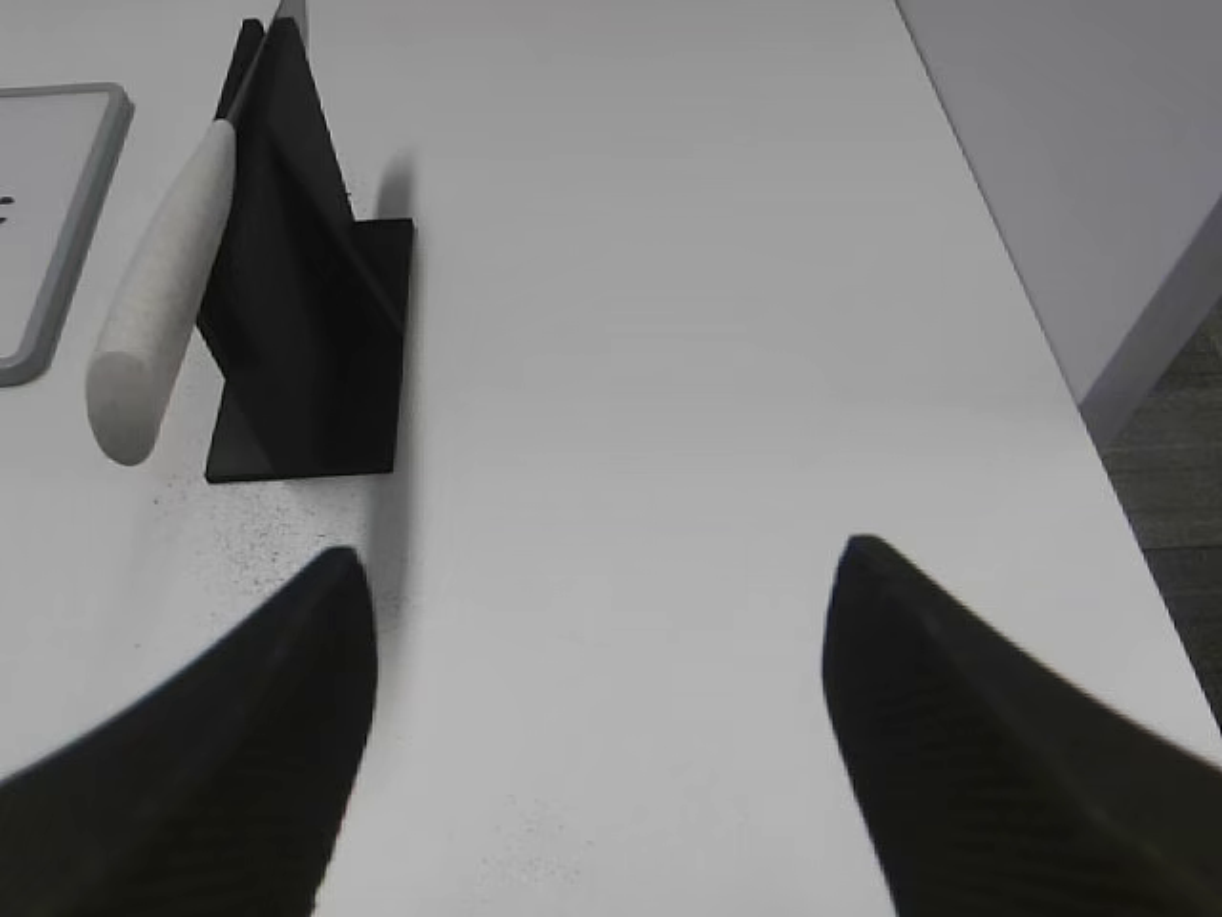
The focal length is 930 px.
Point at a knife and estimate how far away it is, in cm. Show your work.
Location: (165, 295)
Edge pixels: (146, 234), (214, 257)
Size in the image = √((214 − 146)² + (257 − 234)²) = 72 px
Actual size ≈ 2.1 cm
Distance from the camera = focal length × actual size / size in the image = 930 × 2.1 / 72 = 27.1 cm
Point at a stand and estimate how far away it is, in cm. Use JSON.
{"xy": [306, 325], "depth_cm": 38.0}
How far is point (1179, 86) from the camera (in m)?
0.327
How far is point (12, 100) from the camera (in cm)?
54.4
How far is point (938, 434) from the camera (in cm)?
40.2
